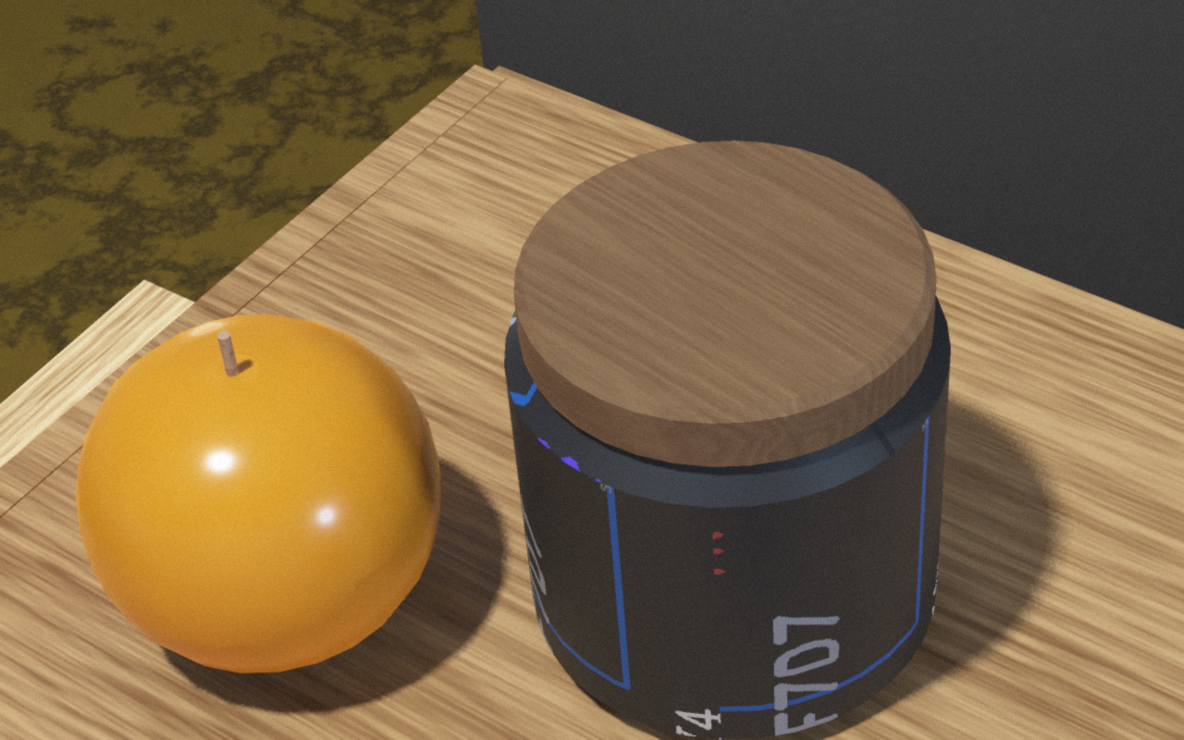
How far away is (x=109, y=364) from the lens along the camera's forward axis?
4.308ft

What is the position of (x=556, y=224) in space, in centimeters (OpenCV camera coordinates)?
(-0.7, -2.8, 44.7)

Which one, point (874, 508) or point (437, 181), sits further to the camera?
point (437, 181)

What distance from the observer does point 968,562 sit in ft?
1.65

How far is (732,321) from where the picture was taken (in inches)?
16.70

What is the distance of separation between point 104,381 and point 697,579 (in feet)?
0.63

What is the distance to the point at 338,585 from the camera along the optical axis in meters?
0.46

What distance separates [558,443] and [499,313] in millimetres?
144

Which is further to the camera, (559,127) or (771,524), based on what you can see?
(559,127)

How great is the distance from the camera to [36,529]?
0.53m

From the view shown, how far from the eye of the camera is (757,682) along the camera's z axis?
1.486 feet

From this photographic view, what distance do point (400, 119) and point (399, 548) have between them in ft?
6.93

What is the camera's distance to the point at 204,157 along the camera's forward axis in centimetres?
252.0

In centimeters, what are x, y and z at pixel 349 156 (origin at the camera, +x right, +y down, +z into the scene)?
(-26.2, -23.0, 250.6)

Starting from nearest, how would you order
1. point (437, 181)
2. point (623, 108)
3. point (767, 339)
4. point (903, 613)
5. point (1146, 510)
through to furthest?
point (767, 339), point (903, 613), point (1146, 510), point (437, 181), point (623, 108)

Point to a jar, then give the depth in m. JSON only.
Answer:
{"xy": [730, 436], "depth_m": 0.410}

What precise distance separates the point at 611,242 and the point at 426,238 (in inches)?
6.21

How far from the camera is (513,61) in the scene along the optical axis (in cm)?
159.6
